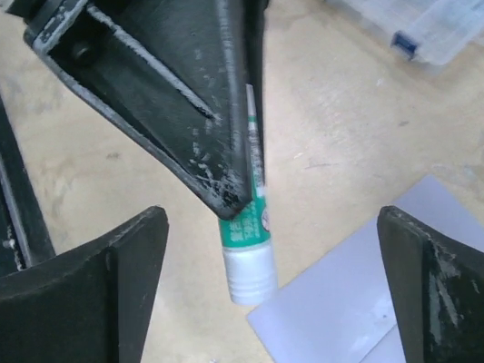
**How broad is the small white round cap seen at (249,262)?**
0.7 in.

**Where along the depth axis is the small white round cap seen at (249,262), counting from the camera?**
5.7 in.

